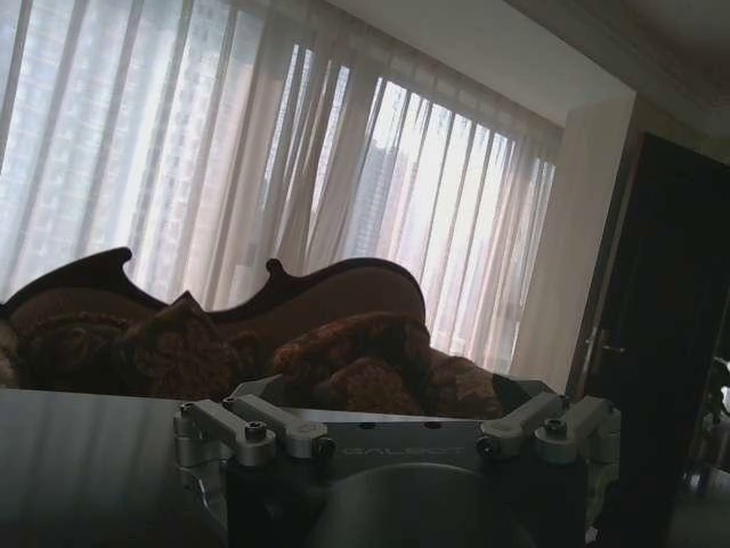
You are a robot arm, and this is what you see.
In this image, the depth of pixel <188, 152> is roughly 2.17 m.
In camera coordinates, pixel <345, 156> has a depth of 2.57 m.
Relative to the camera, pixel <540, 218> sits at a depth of 3.34 m.
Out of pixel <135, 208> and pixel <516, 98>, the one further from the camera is pixel <516, 98>.
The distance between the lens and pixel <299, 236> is 2.44 m.
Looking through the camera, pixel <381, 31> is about 2.55 m away.
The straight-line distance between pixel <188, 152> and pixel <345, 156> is 0.84 m.
